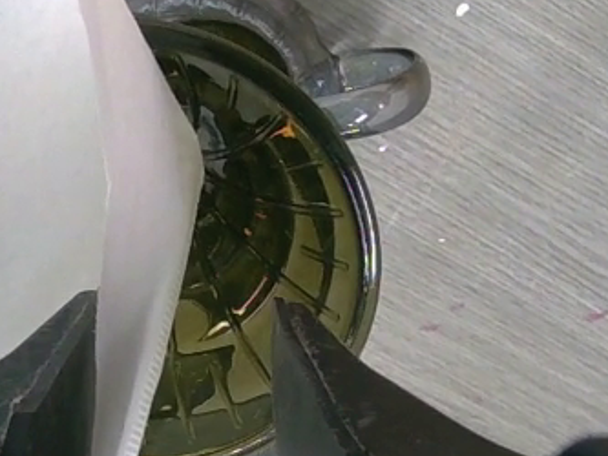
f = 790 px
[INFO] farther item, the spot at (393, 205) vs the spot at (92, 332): The spot at (393, 205).
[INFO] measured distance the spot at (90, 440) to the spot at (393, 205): 9 inches.
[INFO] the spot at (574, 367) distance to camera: 15 inches.
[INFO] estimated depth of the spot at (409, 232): 14 inches.
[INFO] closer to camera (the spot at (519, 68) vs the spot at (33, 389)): The spot at (33, 389).
